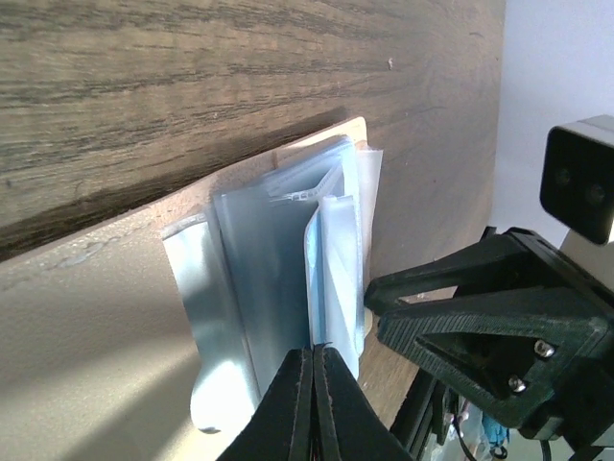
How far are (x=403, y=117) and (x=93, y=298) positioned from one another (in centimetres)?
18.4

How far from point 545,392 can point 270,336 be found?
12.8 centimetres

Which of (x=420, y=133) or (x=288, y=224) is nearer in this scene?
(x=288, y=224)

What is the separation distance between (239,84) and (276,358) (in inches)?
2.88

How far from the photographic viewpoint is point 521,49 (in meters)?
0.543

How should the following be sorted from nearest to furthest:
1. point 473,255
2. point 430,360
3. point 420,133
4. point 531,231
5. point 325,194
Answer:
point 325,194, point 430,360, point 473,255, point 531,231, point 420,133

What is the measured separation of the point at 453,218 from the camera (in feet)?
1.159

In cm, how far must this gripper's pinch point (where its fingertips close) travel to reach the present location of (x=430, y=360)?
8.3

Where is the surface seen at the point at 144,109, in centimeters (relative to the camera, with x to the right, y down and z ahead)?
(-3.4, -2.6, 7.7)

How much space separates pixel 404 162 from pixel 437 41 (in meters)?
0.100

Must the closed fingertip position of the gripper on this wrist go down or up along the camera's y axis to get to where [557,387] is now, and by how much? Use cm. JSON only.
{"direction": "down", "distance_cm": 2.9}

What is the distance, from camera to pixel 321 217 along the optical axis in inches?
3.40

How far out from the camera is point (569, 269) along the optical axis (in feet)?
0.556

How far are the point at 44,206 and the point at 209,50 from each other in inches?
2.04

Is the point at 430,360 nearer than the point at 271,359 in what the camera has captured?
No

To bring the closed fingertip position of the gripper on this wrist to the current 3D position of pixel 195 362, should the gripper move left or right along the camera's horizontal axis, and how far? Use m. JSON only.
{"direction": "left", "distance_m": 0.028}

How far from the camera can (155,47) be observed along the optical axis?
7.8 cm

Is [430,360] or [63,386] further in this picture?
[430,360]

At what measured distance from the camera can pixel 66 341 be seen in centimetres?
6.7

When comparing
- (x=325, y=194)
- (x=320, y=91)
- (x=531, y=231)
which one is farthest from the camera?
(x=531, y=231)

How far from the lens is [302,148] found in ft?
0.386

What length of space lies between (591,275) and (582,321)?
0.142 feet

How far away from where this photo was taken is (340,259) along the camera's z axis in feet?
0.310

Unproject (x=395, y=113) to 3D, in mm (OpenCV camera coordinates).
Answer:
(45, -63, 198)

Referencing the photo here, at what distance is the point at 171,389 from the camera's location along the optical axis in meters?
0.082

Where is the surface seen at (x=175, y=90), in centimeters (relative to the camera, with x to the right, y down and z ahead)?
(-3.0, -3.2, 8.3)

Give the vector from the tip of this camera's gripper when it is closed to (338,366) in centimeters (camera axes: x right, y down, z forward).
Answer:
(0.5, -0.7, -1.6)
